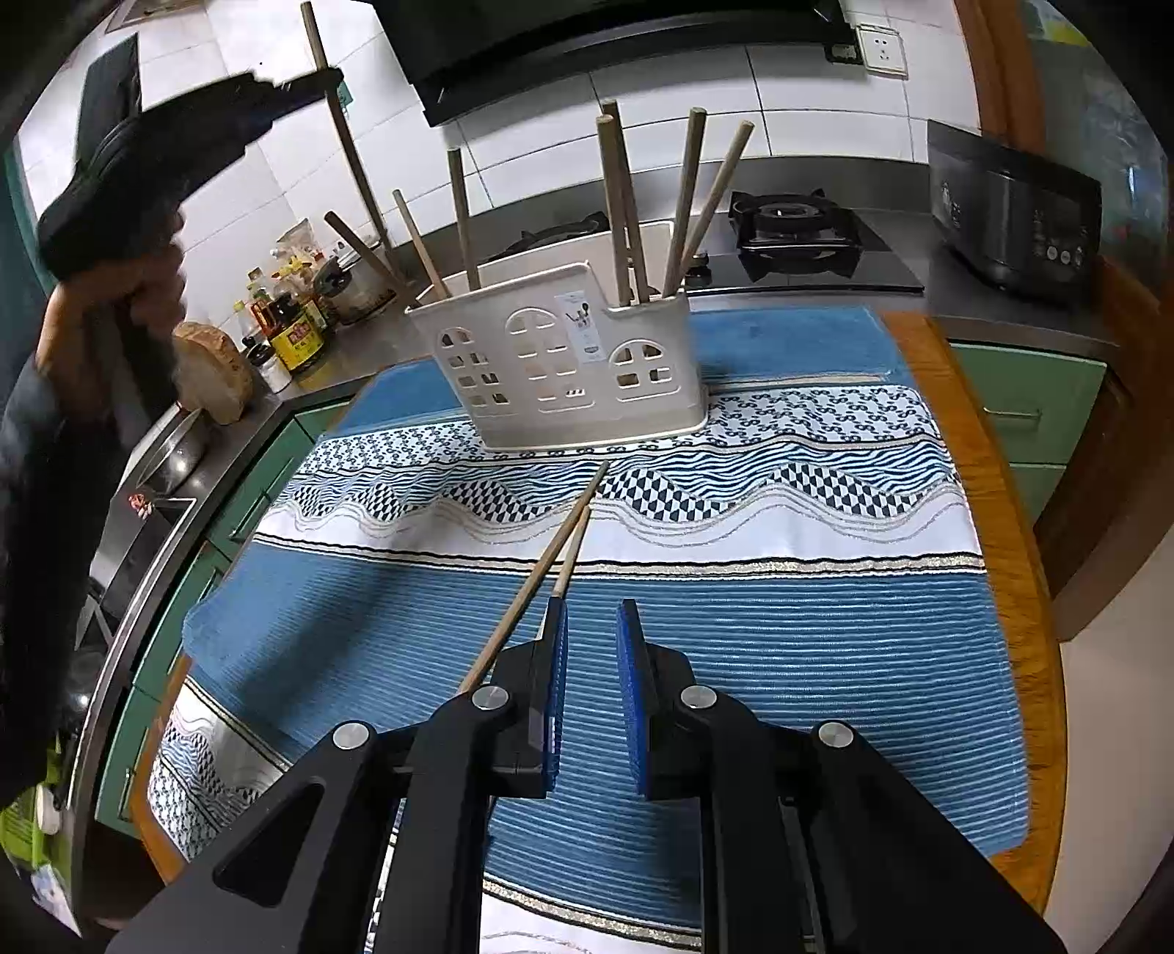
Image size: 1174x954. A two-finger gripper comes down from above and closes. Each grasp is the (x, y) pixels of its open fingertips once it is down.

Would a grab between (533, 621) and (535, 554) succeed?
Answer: No

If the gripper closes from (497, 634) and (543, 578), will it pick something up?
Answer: No

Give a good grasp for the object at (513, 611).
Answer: [[504, 596], [541, 612]]

